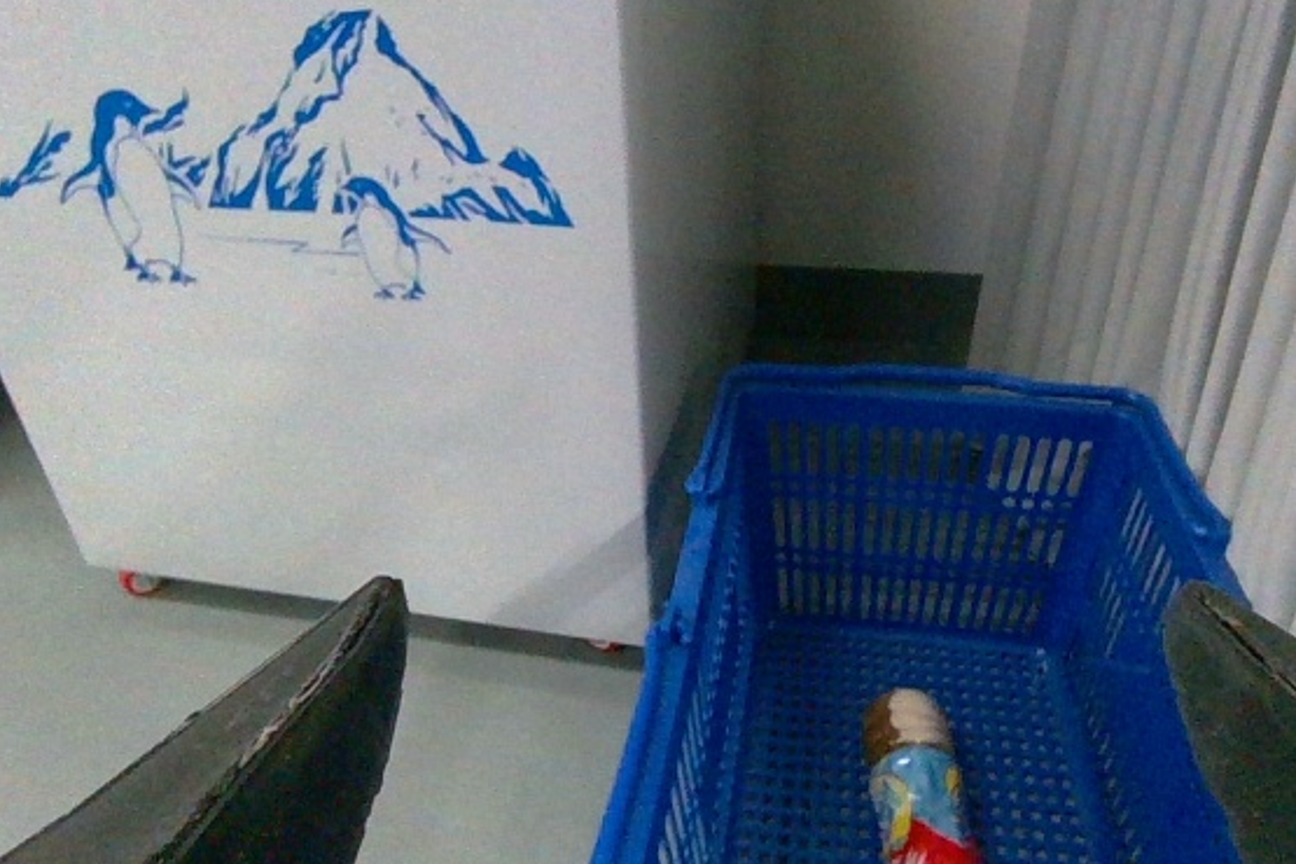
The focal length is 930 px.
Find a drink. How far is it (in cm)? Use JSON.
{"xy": [918, 851], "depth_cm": 57.5}
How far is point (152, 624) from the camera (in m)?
0.794
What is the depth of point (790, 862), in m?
0.617
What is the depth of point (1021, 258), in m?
1.087
